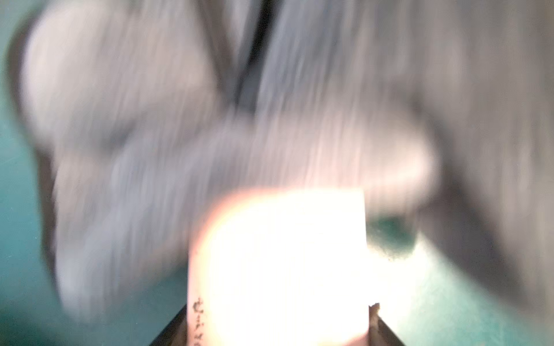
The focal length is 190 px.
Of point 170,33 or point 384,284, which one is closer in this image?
point 170,33

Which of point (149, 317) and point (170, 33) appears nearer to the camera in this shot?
point (170, 33)

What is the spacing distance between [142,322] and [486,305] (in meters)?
0.18

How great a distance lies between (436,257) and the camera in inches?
3.78

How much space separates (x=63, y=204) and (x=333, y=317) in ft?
0.39

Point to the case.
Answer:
(279, 254)

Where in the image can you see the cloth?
(209, 135)

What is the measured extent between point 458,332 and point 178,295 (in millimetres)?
141

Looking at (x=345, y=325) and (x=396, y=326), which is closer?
(x=345, y=325)

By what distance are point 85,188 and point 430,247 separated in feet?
0.53

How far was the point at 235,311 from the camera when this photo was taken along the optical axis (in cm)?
6.8

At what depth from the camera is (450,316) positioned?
0.307 ft

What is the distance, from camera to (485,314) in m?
0.09

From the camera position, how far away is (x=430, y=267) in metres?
0.10

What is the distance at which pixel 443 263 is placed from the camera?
96 mm

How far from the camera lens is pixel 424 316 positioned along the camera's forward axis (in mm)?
94

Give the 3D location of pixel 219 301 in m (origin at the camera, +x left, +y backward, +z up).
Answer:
(0.020, -0.069, -0.043)

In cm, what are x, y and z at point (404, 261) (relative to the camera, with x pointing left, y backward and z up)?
(-6.4, -9.7, -4.1)

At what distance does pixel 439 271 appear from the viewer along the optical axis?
0.313 ft
